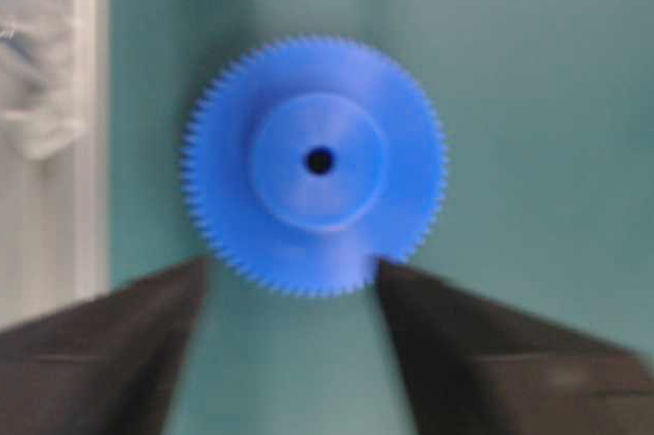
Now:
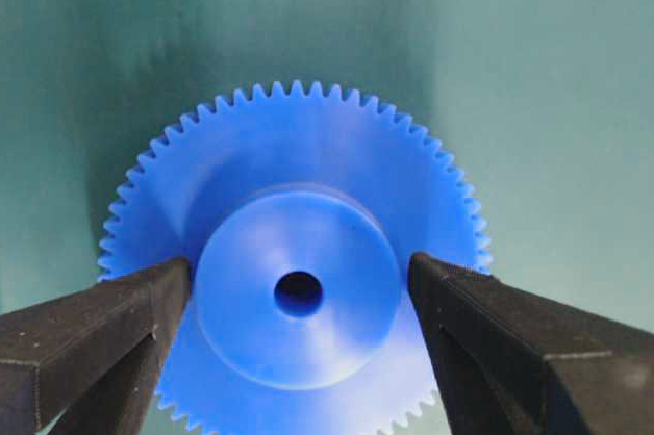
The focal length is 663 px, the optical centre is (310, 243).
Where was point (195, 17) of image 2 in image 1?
[252, 32]
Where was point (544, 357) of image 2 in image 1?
on the gripper
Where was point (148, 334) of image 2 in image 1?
on the gripper
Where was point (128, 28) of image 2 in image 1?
[211, 39]
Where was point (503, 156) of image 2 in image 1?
[449, 112]
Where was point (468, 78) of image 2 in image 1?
[423, 65]
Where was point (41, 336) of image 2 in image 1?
on the gripper
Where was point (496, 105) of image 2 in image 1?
[442, 81]
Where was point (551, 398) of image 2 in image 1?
on the gripper
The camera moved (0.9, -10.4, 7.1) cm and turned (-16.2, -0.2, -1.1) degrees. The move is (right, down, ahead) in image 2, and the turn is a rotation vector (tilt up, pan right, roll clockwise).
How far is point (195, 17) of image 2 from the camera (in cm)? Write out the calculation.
Same point in image 1: (252, 32)
Lens distortion: small
Without the rotation = (252, 32) rotated by (16.2, 0.2, 1.1) degrees = (253, -203)
Shift in y = -203 − 17 = -220 px
Pixels from centre = -203 − 243 = -446 px
Depth = (focal length × move down − pixels from centre × move ahead) ÷ shift = (663 × (-10.4) − (-446) × 7.1) ÷ (-220) = (-6895.2 − (-3166.6)) ÷ (-220) = -3728.6 ÷ (-220) = 16.9 cm
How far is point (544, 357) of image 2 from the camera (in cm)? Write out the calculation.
Same point in image 1: it moves with the camera, so can't triangulate
Estimated depth ≈ 9.5 cm
